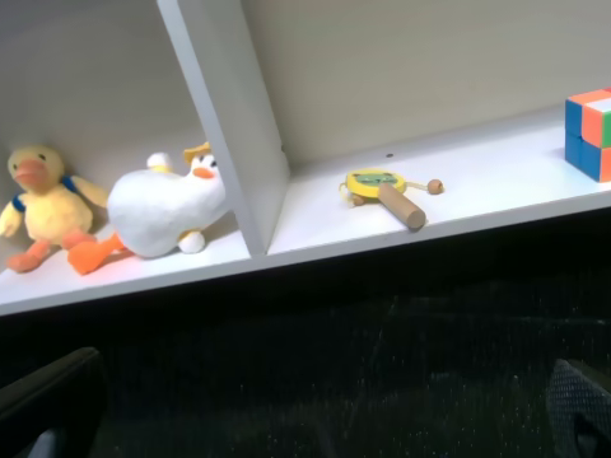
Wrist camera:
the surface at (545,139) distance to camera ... 15 in
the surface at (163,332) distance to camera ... 17 in
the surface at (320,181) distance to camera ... 17 in
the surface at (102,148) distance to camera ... 18 in
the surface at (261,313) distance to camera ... 16 in
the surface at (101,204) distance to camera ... 18 in
